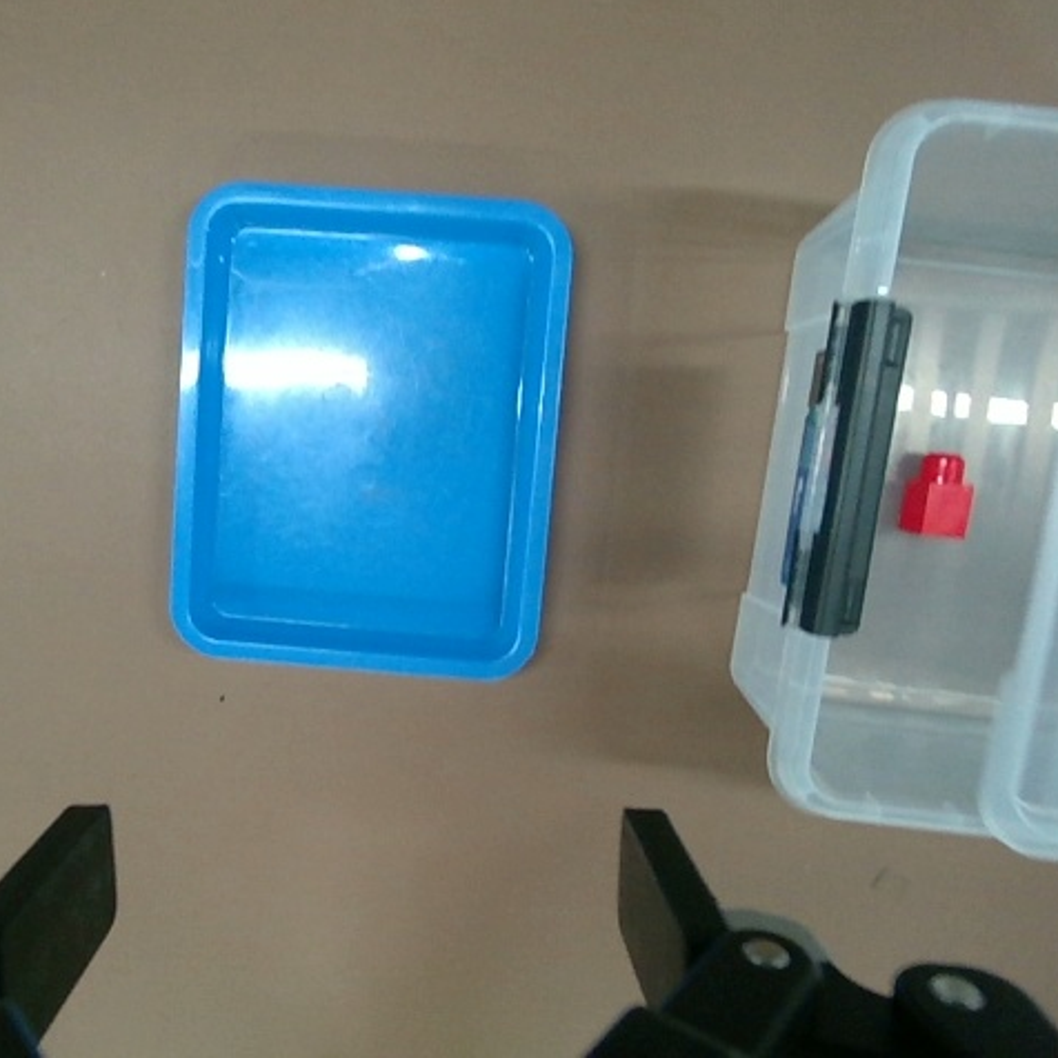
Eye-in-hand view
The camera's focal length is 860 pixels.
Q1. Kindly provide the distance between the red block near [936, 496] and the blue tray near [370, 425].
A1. Close to 0.397 m.

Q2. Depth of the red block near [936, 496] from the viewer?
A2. 0.588 m from the camera.

